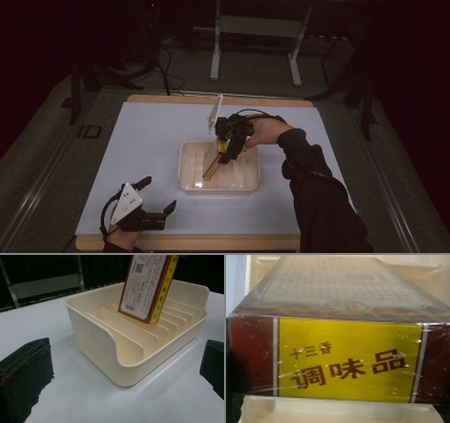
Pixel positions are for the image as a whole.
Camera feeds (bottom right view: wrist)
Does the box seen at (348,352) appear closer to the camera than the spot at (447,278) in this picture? Yes
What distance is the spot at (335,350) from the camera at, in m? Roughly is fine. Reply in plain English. In this image, the depth of the spot at (335,350) is roughly 0.07 meters.
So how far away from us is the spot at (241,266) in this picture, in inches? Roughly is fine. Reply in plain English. In camera coordinates, the spot at (241,266) has a depth of 10 inches.
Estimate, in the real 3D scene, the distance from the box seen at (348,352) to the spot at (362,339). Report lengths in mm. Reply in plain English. As the crow flies, the box seen at (348,352) to the spot at (362,339) is 5 millimeters.
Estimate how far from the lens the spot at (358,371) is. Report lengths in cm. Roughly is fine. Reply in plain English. The spot at (358,371) lies at roughly 7 centimeters from the camera.
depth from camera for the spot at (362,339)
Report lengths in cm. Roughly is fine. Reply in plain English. The spot at (362,339) sits 7 centimeters from the camera.
